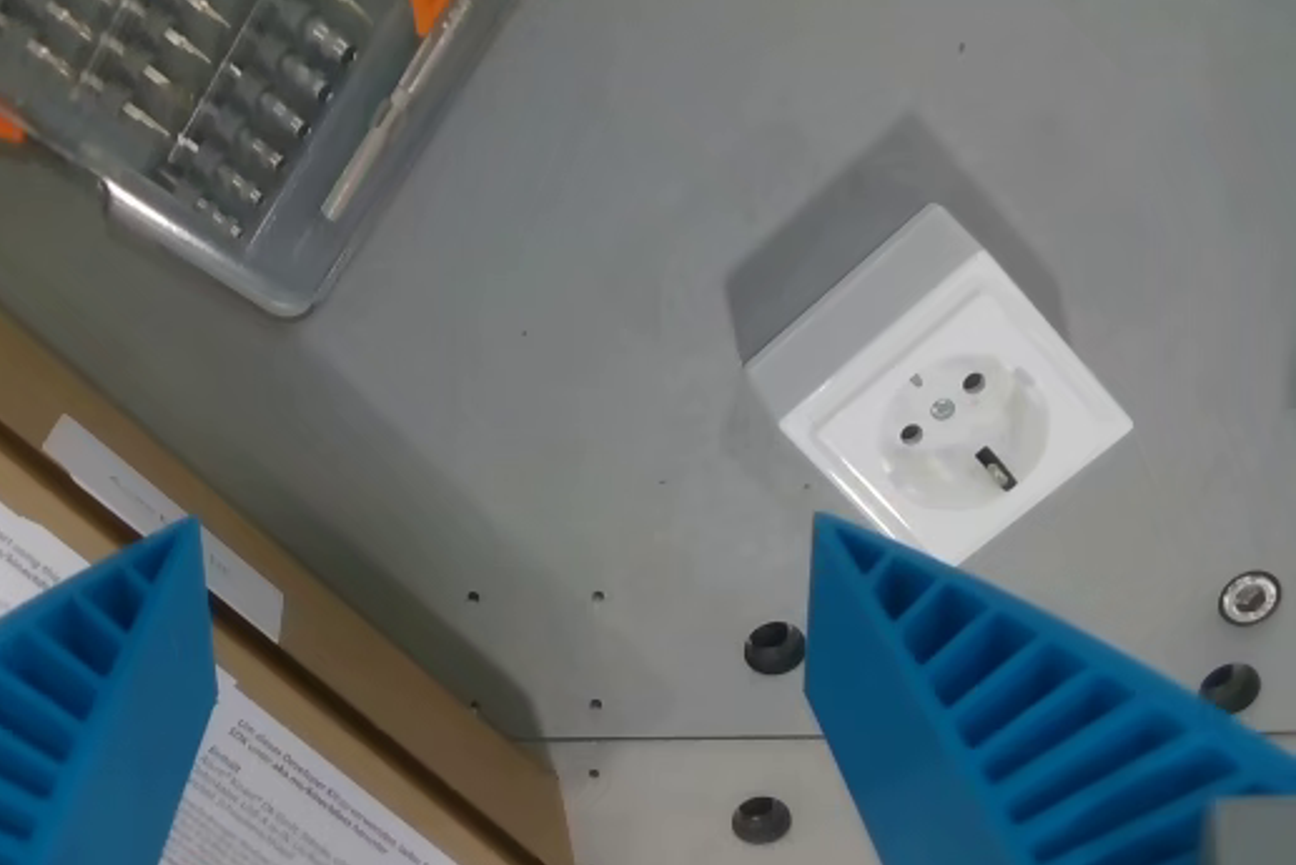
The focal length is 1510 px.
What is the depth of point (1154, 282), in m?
0.40
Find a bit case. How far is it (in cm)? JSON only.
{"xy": [169, 53], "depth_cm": 35.6}
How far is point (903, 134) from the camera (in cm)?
38.2
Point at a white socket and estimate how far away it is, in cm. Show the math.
Location: (938, 392)
Edge pixels: (840, 286), (1026, 510)
Span in pixels = sqrt((1026 - 840)^2 + (510 - 286)^2) = 291 px
Physical span: about 7.3 cm
Distance from the camera = focal length * physical span / span in pixels = 1510 * 7.3 / 291 = 37.9 cm
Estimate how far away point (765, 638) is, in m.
0.45
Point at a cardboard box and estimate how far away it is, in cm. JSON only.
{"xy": [520, 843], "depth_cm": 40.7}
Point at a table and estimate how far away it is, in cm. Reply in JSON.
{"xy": [620, 354], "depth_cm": 40.6}
